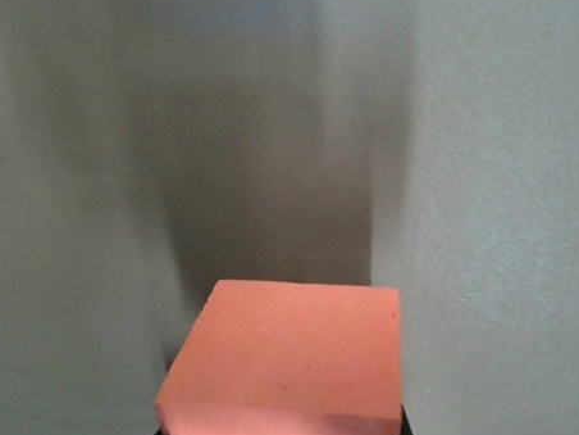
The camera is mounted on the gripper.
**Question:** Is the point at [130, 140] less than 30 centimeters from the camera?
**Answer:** Yes.

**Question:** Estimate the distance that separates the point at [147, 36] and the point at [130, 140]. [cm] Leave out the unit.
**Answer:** 3.9

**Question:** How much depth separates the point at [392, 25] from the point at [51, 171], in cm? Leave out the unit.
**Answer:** 3.8

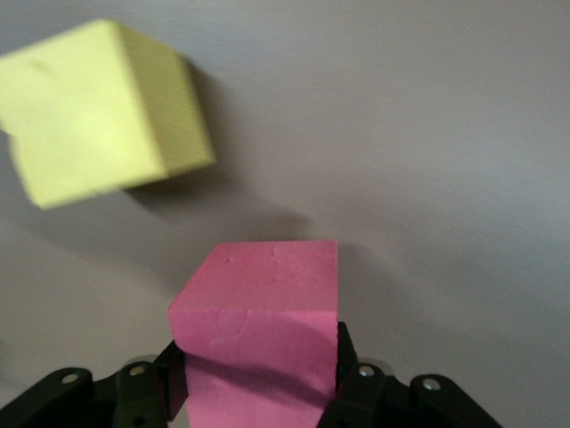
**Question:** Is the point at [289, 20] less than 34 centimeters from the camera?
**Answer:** Yes.

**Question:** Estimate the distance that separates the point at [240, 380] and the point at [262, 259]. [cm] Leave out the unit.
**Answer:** 4.8

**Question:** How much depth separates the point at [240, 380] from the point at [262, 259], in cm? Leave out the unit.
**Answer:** 2.6

